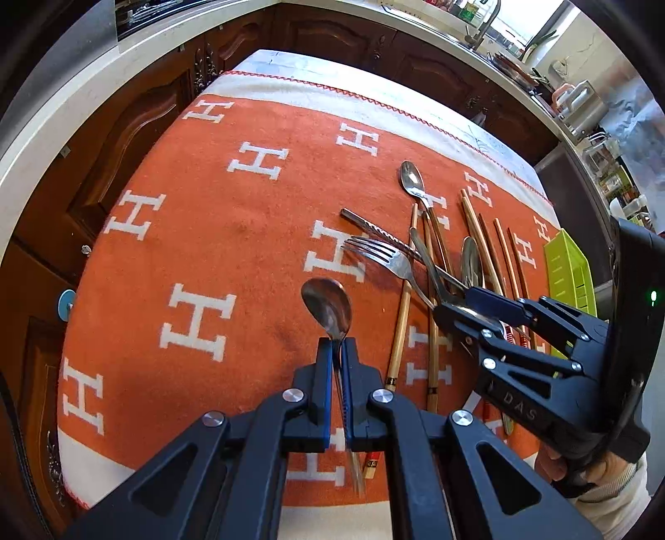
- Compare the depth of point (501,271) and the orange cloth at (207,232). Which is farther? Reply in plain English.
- Between point (501,271) and the orange cloth at (207,232), the greater distance from the camera belongs to point (501,271).
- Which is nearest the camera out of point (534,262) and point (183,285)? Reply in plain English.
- Comparing point (534,262) and point (183,285), the smaller distance from the camera belongs to point (183,285).
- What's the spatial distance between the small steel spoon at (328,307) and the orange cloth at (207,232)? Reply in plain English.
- A straight line from the small steel spoon at (328,307) to the orange cloth at (207,232) would be 11 centimeters long.
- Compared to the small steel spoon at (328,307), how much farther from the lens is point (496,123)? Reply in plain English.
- The additional distance from the camera to point (496,123), beyond the small steel spoon at (328,307), is 52 centimeters.
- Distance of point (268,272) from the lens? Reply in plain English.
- From the viewpoint of this photo, point (268,272) is 17 centimeters away.
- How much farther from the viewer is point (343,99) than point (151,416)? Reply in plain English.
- The depth of point (343,99) exceeds that of point (151,416) by 16 centimeters.
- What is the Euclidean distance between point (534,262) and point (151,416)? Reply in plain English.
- Point (534,262) and point (151,416) sit about 45 centimeters from each other.
